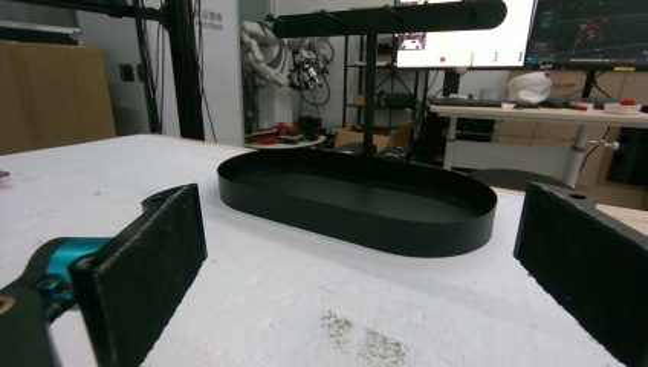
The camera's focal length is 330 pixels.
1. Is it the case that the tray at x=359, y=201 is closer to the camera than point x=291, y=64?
Yep
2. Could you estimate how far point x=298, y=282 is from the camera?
22.2 cm
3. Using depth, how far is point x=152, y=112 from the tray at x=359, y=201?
131.7 cm
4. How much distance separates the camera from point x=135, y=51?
203.0 cm
